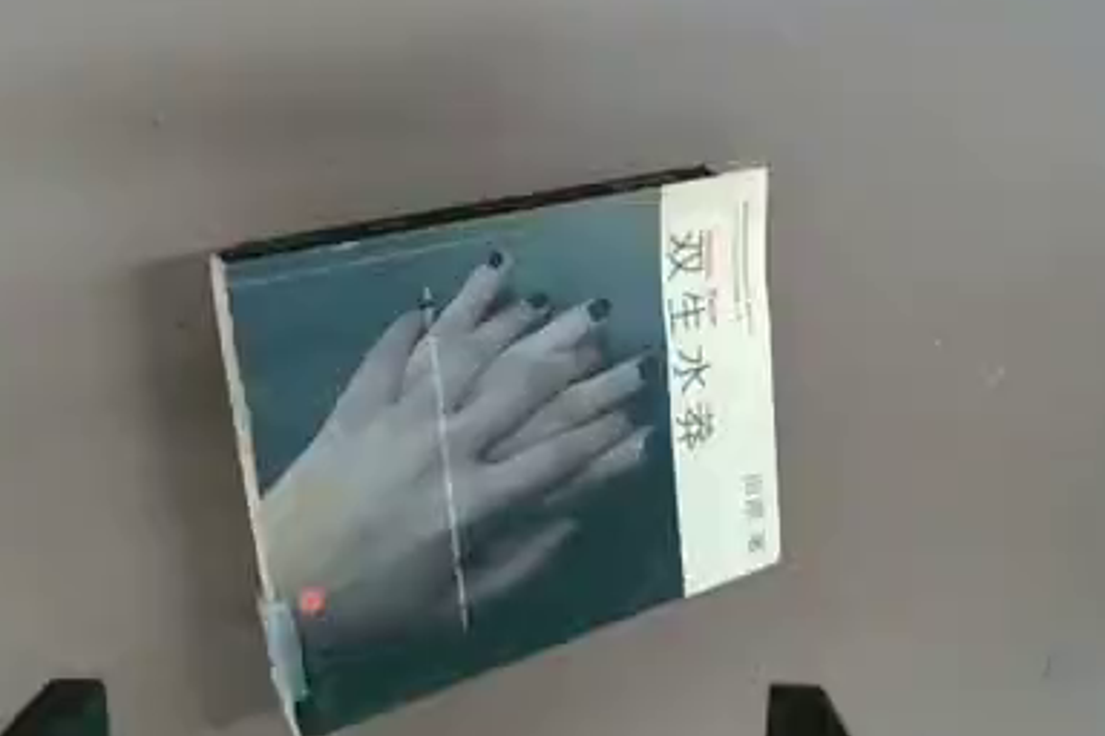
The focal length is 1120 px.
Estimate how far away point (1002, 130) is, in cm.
48.6
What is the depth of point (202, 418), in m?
0.37
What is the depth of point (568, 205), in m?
0.38
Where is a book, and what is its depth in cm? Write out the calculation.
Position in the image: (502, 406)
Edge pixels: (481, 205), (554, 642)
Apparent size = sqrt((554 - 481)^2 + (642 - 205)^2) = 443 px
Real size: about 16.4 cm
Depth = focal length * real size / apparent size = 1120 * 16.4 / 443 = 41.5 cm
